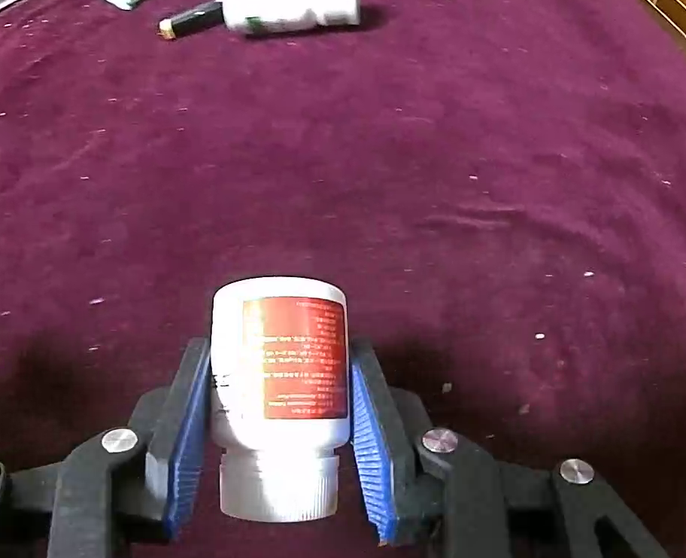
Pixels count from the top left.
Estimate how far from the lens the point at (355, 144) is. Report lengths in meters. Leave out the unit.
Answer: 0.213
Tell me the distance between the point at (657, 309) and the point at (410, 474). Report lengths in meters. Leave out the unit.
Answer: 0.149
Between the point at (161, 195) and the point at (355, 144), what's the distance (meters)? Leave out the unit.
Answer: 0.099
depth of the point at (59, 474)
Report lengths in meters. Leave out the unit.
Answer: 0.064
Length of the straight line joining the point at (603, 1) and the point at (394, 557) (meters)? Leave out the unit.
Answer: 0.329
